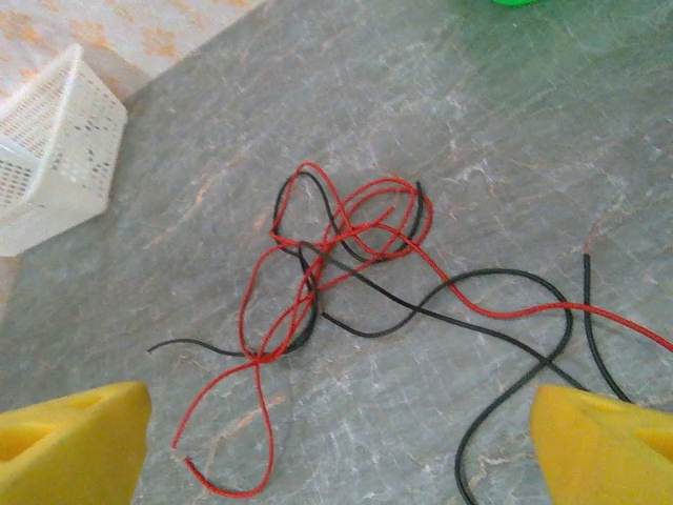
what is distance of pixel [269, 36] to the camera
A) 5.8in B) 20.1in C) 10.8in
B
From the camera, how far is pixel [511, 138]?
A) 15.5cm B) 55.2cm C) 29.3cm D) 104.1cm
C
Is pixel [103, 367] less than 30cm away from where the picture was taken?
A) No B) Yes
A
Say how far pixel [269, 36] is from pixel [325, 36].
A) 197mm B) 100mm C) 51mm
B
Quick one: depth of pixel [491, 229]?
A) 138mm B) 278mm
B
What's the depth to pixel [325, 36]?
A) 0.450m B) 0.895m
A
